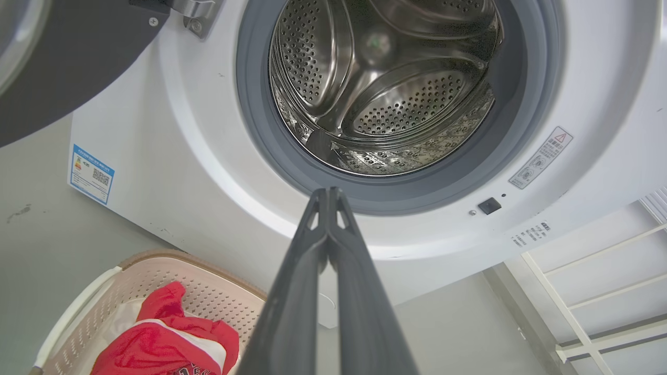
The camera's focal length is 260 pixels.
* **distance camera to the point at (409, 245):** 412 mm
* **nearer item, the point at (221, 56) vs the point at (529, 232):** the point at (221, 56)
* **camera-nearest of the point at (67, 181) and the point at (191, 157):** the point at (191, 157)
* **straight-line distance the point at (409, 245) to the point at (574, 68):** 294 mm
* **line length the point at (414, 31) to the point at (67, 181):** 734 mm
